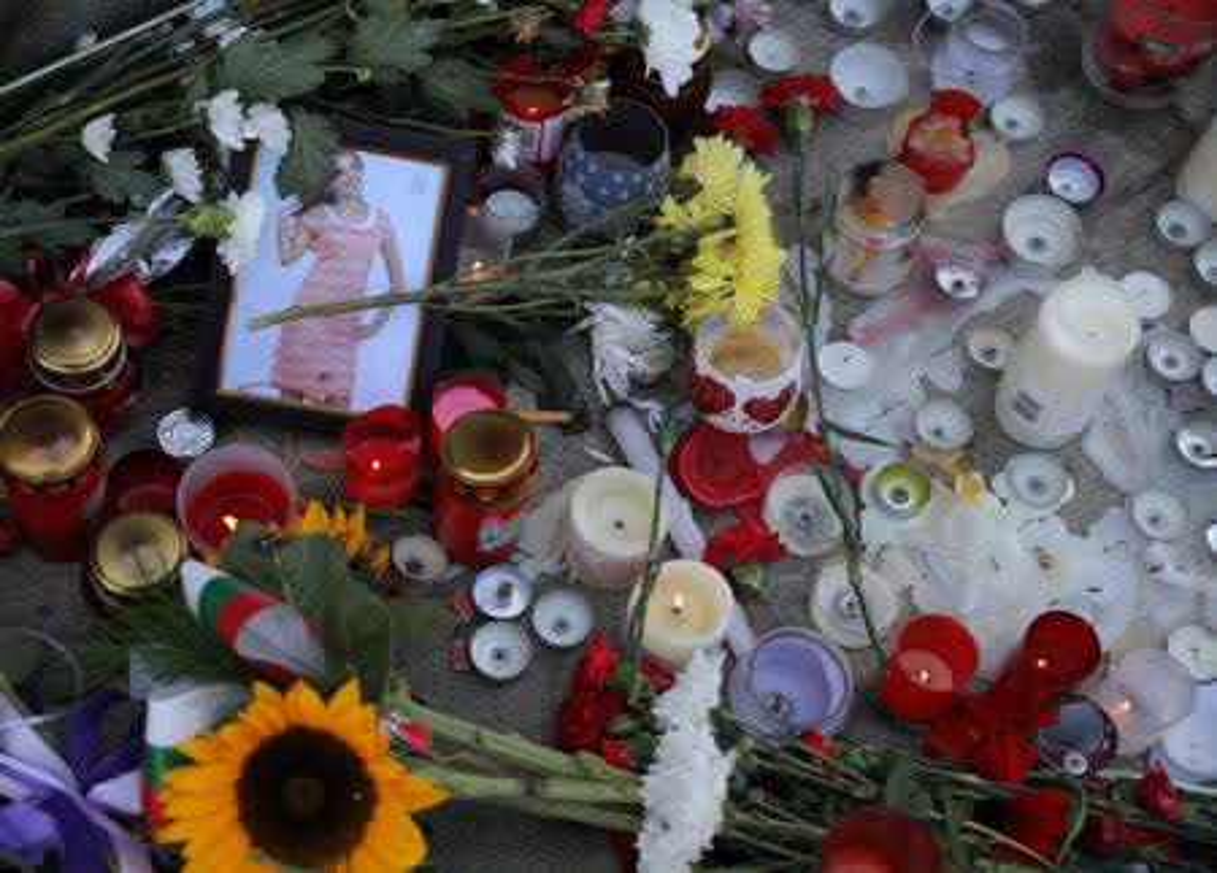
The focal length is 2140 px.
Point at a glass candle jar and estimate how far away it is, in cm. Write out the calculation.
Pixel: (485, 487)
Endpoints: (471, 566), (496, 409)
Span in the image = √((496 − 471)² + (566 − 409)²) = 159 px
Actual span ≈ 9.6 cm
Distance from the camera = focal length × actual span ÷ span in the image = 2140 × 9.6 ÷ 159 = 129.2 cm
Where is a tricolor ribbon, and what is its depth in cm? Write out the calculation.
Pixel: (252, 622)
Endpoints: (182, 571), (320, 671)
Span in the image = √((320 − 182)² + (671 − 571)²) = 170 px
Actual span ≈ 8.6 cm
Distance from the camera = focal length × actual span ÷ span in the image = 2140 × 8.6 ÷ 170 = 108.3 cm
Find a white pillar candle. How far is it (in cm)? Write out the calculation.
Pixel: (1066, 360)
Endpoints: (1018, 439), (1115, 282)
Span in the image = √((1115 − 1018)² + (439 − 282)²) = 185 px
Actual span ≈ 12.1 cm
Distance from the camera = focal length × actual span ÷ span in the image = 2140 × 12.1 ÷ 185 = 140.0 cm
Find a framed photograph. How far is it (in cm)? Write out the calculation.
Pixel: (339, 266)
Endpoints: (252, 417), (431, 136)
Span in the image = √((431 − 252)² + (417 − 136)²) = 333 px
Actual span ≈ 21.8 cm
Distance from the camera = focal length × actual span ÷ span in the image = 2140 × 21.8 ÷ 333 = 140.1 cm
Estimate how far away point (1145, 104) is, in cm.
160.8
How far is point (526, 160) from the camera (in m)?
1.500
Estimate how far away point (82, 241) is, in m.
1.401
